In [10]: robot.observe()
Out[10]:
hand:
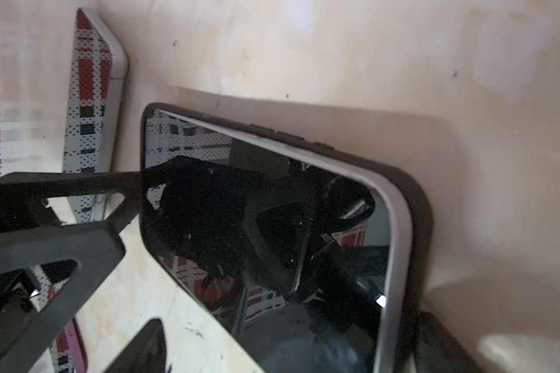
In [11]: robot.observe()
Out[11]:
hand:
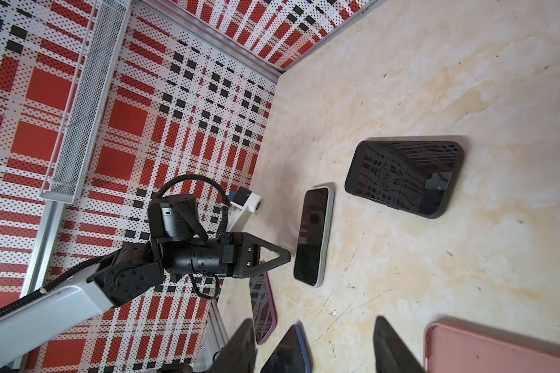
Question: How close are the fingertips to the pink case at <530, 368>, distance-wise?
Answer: Around 0.171 m

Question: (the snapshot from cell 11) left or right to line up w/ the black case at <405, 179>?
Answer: Right

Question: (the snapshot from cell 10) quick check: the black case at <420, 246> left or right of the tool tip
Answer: Right

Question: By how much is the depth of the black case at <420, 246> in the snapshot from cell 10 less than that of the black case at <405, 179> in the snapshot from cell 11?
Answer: 0.169 m

